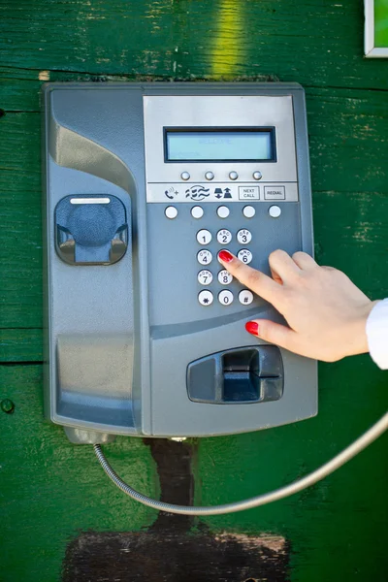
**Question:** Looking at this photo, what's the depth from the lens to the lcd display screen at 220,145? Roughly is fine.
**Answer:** 105 centimeters.

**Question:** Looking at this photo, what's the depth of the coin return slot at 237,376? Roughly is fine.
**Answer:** 105 centimeters.

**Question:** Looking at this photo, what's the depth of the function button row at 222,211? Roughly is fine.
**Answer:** 103 centimeters.

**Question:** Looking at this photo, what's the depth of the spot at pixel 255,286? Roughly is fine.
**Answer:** 101 centimeters.

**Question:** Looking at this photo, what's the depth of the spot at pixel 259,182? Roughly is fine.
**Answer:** 105 centimeters.

